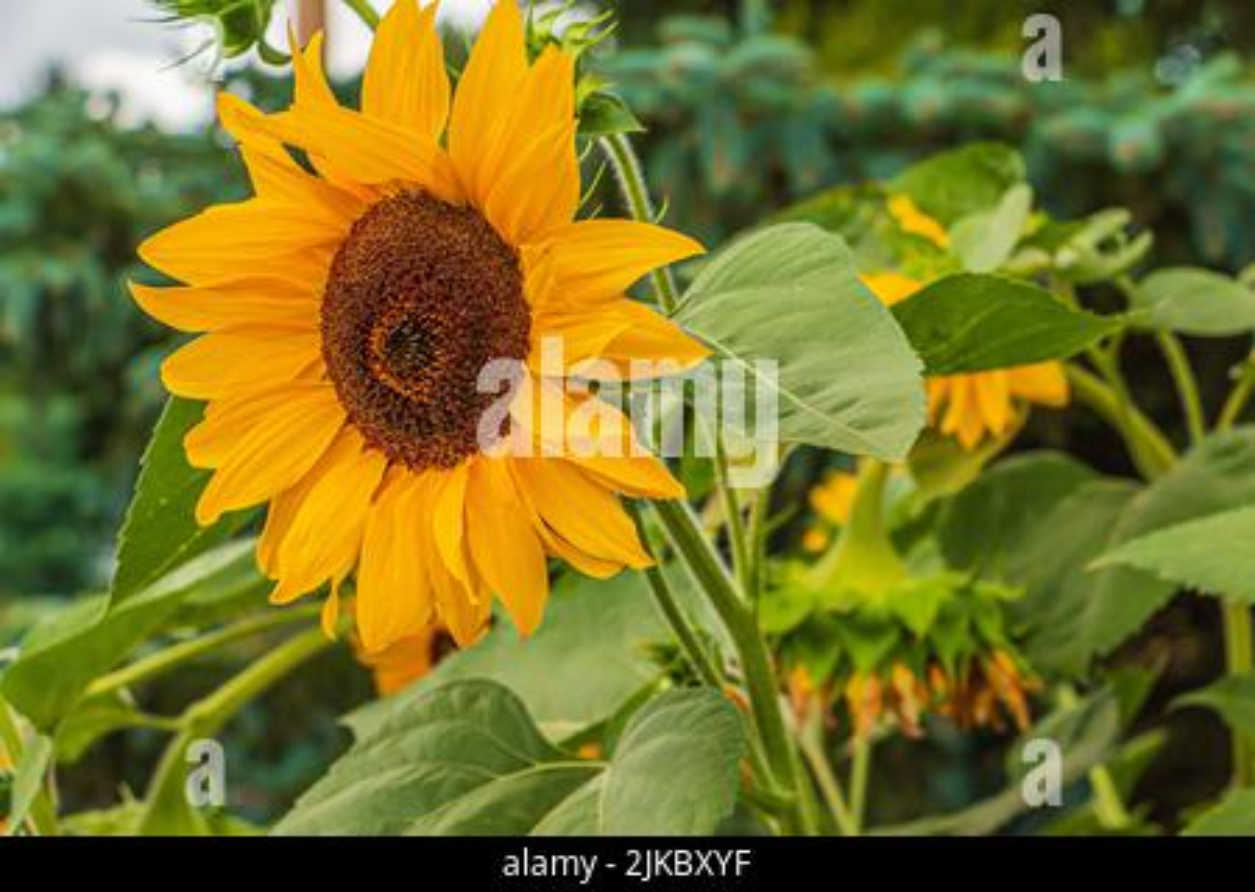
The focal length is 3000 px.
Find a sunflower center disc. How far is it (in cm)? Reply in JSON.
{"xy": [422, 327], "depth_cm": 105.8}
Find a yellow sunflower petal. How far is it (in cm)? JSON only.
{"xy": [363, 149], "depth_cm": 101.7}
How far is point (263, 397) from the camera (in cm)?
106.8
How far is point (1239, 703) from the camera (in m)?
1.348
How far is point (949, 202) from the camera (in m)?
1.471
